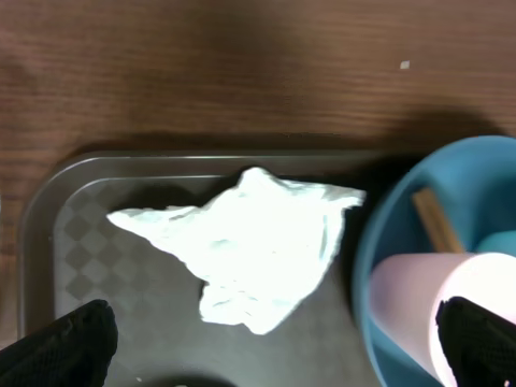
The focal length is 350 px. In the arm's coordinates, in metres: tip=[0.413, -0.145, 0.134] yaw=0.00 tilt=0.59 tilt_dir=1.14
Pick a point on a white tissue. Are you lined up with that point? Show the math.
White tissue: at (254, 242)
Spot straight below the gripper: (218, 262)
Error right in the picture: about 0.022 m
Error up in the picture: about 0.012 m
Picture right, in the arm's axes = (cos(yaw), sin(yaw)) = (cos(0.00), sin(0.00)) = (1.000, 0.000)
Picture up, in the arm's axes = (-sin(yaw), cos(yaw)) = (0.000, 1.000)
Move = error right * picture right + error up * picture up = 0.022 * (1.000, 0.000) + 0.012 * (0.000, 1.000) = (0.022, 0.012) m
Goal = tip + move = (0.413, -0.145) + (0.022, 0.012) = (0.435, -0.133) m
Distance to move = sqrt(0.022^2 + 0.012^2) = 0.025 m
Lined up (within 0.02 m)? 0.025 >= 0.02, so no
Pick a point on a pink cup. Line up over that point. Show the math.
Pink cup: at (416, 280)
Spot straight below the gripper: (218, 262)
Error right in the picture: about 0.104 m
Error up in the picture: about -0.006 m
Picture right, in the arm's axes = (cos(yaw), sin(yaw)) = (cos(0.00), sin(0.00)) = (1.000, 0.000)
Picture up, in the arm's axes = (-sin(yaw), cos(yaw)) = (0.000, 1.000)
Move = error right * picture right + error up * picture up = 0.104 * (1.000, 0.000) + (-0.006) * (0.000, 1.000) = (0.104, -0.006) m
Goal = tip + move = (0.413, -0.145) + (0.104, -0.006) = (0.517, -0.151) m
Distance to move = sqrt(0.104^2 + (-0.006)^2) = 0.104 m
Already lined up (within 0.02 m)? 0.104 >= 0.02, so no
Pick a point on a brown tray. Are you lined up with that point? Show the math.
Brown tray: at (86, 262)
Spot straight below the gripper: (218, 262)
Error right in the picture: about -0.077 m
Error up in the picture: about -0.001 m
Picture right, in the arm's axes = (cos(yaw), sin(yaw)) = (cos(0.00), sin(0.00)) = (1.000, 0.000)
Picture up, in the arm's axes = (-sin(yaw), cos(yaw)) = (0.000, 1.000)
Move = error right * picture right + error up * picture up = -0.077 * (1.000, 0.000) + (-0.001) * (0.000, 1.000) = (-0.077, -0.001) m
Goal = tip + move = (0.413, -0.145) + (-0.077, -0.001) = (0.336, -0.146) m
Distance to move = sqrt((-0.077)^2 + (-0.001)^2) = 0.077 m
Lined up (within 0.02 m)? 0.077 >= 0.02, so no
